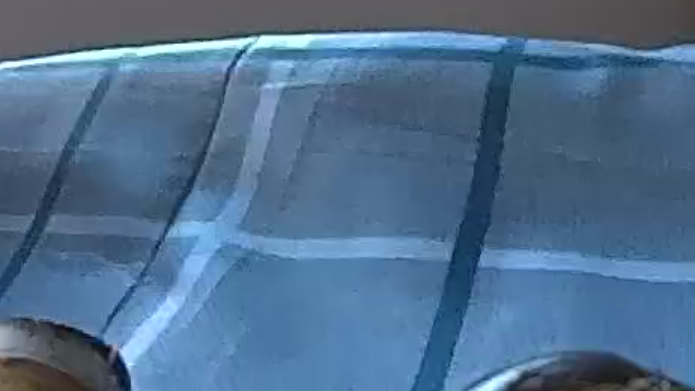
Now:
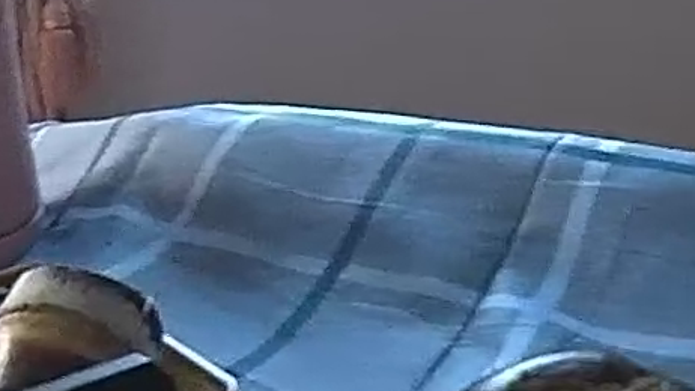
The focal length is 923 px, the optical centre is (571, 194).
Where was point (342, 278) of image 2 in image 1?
[45, 232]
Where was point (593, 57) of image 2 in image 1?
out of view
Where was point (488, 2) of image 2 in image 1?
out of view
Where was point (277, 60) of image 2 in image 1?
[80, 6]
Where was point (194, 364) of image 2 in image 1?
out of view
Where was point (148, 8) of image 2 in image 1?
out of view
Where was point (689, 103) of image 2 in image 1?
out of view
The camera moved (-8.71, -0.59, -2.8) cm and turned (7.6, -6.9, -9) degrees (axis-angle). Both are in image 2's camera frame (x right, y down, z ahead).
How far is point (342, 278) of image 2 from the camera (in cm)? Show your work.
Same point in image 1: (45, 232)
Lens distortion: too large to triangulate
Depth: about 41.3 cm
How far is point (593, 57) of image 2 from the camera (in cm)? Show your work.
Same point in image 1: out of view, so can't triangulate
Depth: about 176.6 cm
